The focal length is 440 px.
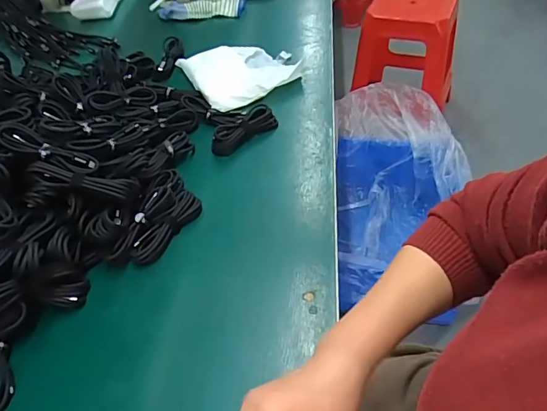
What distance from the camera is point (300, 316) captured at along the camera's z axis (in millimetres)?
435

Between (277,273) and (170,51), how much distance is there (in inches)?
20.95

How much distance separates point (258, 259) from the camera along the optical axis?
19.64 inches

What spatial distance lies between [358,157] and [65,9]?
38.93 inches

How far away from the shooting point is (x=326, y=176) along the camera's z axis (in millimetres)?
584

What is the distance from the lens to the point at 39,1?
1010mm

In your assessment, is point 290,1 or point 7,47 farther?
point 290,1

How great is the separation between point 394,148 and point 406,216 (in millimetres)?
240

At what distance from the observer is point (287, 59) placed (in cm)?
82.3

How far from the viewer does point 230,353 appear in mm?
417

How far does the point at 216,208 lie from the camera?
544mm

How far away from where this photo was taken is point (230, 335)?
1.411 feet

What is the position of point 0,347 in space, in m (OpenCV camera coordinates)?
(-0.265, 0.138, 0.416)

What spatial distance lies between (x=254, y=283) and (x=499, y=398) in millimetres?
290

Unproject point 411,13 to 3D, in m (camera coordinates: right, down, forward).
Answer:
(0.533, -0.741, 1.704)

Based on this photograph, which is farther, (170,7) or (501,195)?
(170,7)

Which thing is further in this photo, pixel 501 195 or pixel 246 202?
pixel 246 202

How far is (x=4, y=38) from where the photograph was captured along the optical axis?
0.904 m

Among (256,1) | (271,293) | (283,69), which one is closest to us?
(271,293)

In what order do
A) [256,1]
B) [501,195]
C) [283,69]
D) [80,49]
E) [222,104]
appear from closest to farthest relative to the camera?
1. [501,195]
2. [222,104]
3. [283,69]
4. [80,49]
5. [256,1]

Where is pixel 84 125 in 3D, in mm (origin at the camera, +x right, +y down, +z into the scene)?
(-238, -100, 544)

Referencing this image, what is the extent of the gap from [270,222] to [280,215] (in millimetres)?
16

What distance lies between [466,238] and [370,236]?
1.066 m
